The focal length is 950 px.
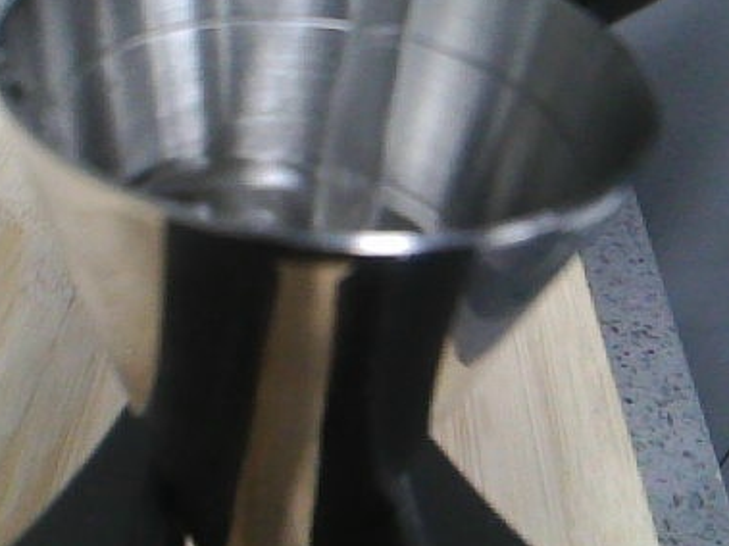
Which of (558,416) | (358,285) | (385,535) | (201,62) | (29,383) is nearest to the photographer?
(358,285)

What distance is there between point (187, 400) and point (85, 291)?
11mm

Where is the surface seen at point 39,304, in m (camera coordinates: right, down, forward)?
(-0.073, 0.007, 0.210)

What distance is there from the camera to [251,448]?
7.0 centimetres

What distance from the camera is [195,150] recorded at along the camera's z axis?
108 mm

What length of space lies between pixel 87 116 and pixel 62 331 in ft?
0.406

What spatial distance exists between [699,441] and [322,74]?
18.9 cm

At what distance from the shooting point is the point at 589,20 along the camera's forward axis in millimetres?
91

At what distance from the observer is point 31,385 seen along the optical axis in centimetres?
19.4

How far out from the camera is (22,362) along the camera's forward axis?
0.197 metres

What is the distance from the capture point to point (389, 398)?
0.068m

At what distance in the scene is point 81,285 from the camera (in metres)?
0.070

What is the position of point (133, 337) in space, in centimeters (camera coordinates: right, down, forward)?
(-1.6, 0.5, 6.6)

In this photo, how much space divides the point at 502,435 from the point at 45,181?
0.169m

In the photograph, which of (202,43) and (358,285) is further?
(202,43)

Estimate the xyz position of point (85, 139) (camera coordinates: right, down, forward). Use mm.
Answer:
(-28, -13, 92)

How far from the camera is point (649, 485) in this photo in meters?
0.242

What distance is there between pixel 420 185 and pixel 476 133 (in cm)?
1.0

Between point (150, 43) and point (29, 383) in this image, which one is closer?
point (150, 43)

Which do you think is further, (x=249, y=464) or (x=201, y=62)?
(x=201, y=62)

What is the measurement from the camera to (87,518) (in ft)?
0.246

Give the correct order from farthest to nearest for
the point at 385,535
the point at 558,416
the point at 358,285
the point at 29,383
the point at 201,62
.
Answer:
the point at 558,416
the point at 29,383
the point at 201,62
the point at 385,535
the point at 358,285
